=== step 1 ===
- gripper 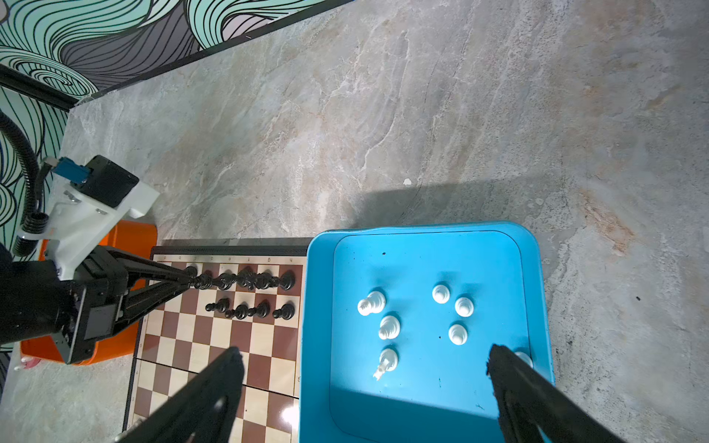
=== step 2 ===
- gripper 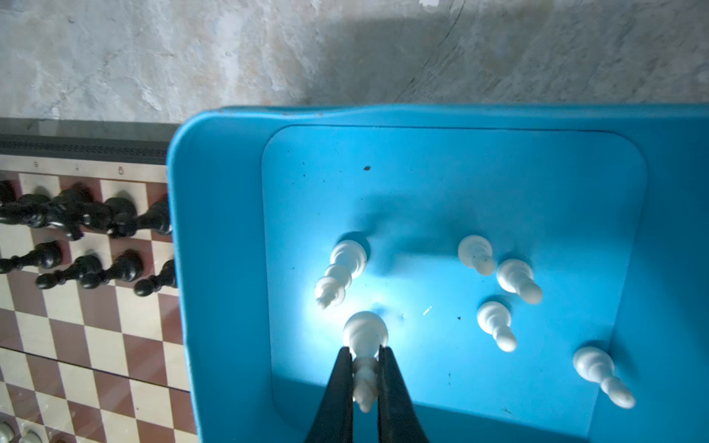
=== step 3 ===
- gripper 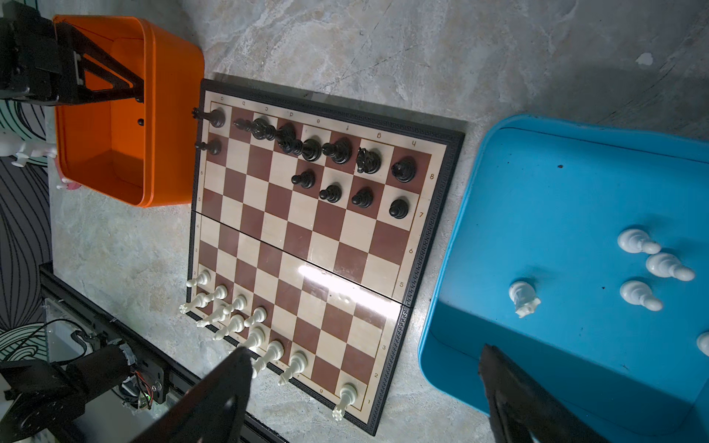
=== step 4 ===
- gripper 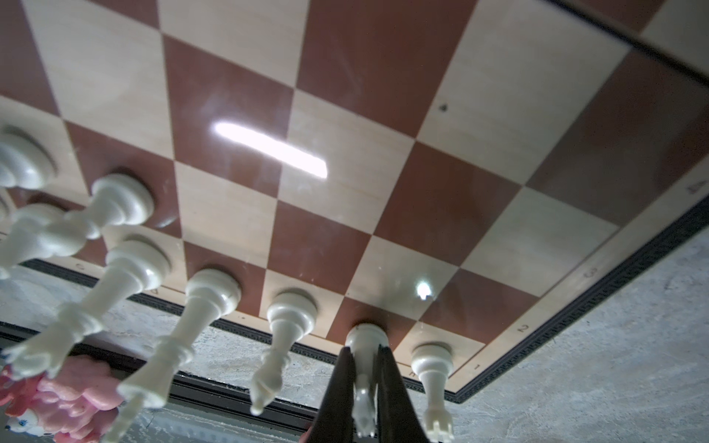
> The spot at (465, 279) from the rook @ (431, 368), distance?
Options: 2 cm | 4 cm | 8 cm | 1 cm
4 cm
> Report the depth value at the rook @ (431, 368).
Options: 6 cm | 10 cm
10 cm
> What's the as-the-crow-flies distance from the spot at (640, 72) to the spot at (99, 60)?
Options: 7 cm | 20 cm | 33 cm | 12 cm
12 cm
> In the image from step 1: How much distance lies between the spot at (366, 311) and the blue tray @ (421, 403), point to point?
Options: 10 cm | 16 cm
10 cm
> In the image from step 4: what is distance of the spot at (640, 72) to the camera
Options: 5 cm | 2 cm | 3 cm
5 cm
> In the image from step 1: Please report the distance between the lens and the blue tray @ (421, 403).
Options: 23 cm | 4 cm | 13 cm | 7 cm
23 cm
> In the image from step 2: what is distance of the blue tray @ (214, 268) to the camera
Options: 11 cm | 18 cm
11 cm
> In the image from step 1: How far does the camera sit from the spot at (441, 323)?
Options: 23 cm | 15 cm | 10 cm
23 cm
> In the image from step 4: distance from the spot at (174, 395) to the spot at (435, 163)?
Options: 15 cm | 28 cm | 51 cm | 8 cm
28 cm
